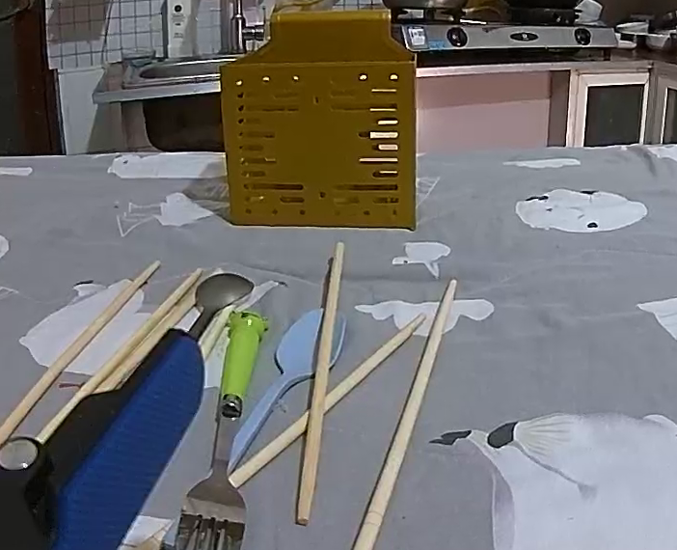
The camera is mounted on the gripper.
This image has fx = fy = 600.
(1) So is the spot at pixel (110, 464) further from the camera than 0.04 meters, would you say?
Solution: Yes
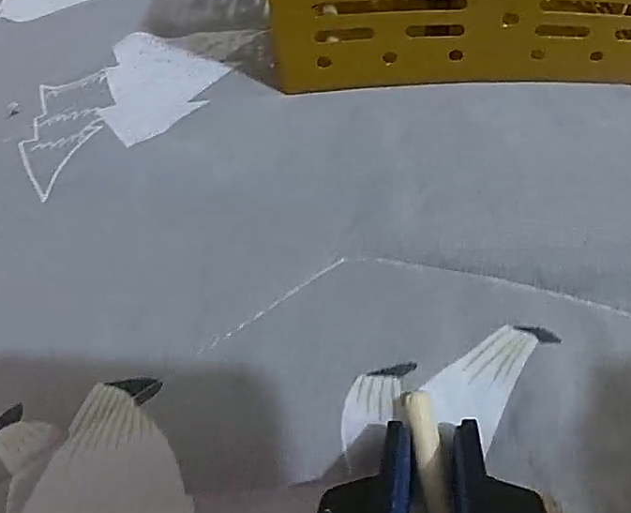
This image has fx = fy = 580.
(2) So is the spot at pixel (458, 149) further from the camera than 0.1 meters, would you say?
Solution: Yes
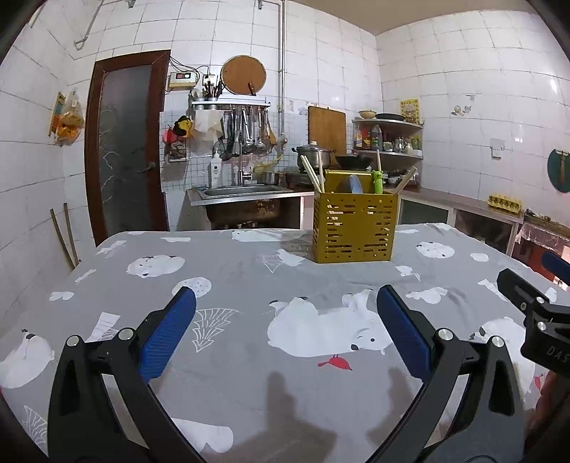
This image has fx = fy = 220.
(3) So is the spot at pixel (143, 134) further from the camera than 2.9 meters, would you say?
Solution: No
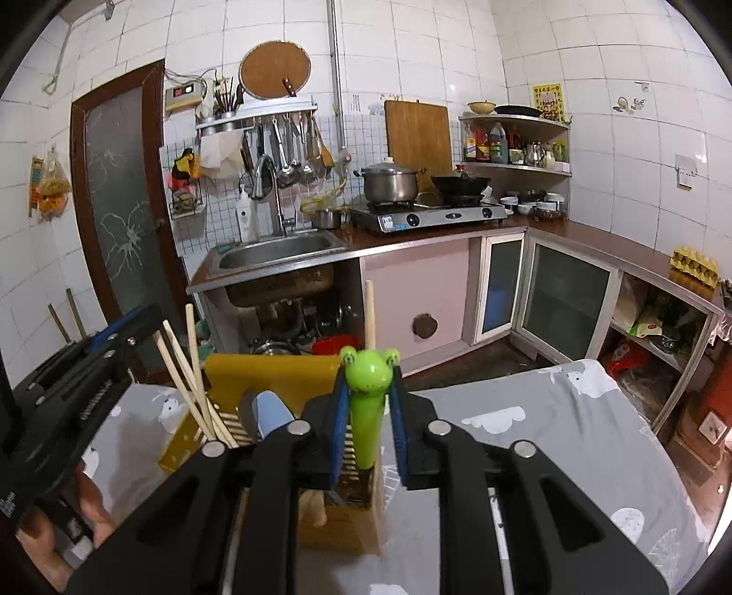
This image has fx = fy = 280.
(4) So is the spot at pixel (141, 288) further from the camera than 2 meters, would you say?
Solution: No
